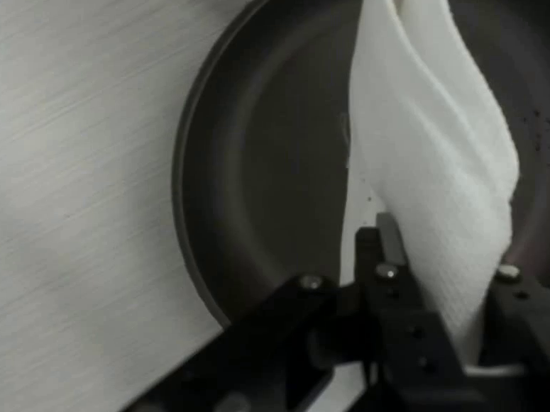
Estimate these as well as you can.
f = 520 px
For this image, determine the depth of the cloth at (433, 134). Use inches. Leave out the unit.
5.2
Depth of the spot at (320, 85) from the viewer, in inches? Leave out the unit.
13.9
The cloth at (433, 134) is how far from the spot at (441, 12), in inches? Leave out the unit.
1.3
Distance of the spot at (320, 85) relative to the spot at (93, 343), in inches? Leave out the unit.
10.1
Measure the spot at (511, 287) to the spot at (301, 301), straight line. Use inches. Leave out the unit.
2.0
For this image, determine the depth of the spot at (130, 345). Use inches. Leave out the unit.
16.2
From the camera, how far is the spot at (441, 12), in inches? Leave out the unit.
5.3
